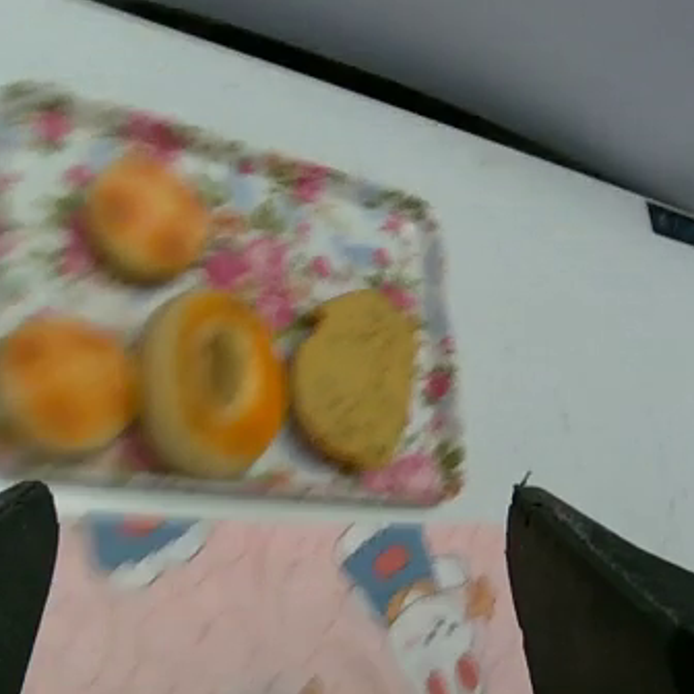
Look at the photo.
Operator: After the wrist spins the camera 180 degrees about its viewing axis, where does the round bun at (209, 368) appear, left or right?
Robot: Right
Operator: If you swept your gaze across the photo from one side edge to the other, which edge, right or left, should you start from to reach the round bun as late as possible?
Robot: Right
